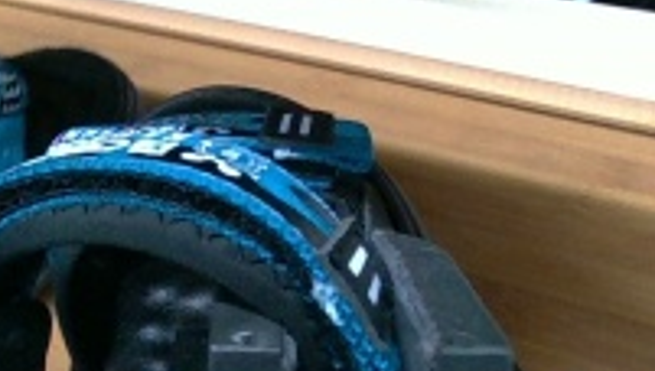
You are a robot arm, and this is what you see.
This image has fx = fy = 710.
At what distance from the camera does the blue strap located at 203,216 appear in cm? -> 7.8 centimetres
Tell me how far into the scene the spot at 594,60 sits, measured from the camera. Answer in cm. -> 33.6 centimetres
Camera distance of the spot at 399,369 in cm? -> 8.1 centimetres
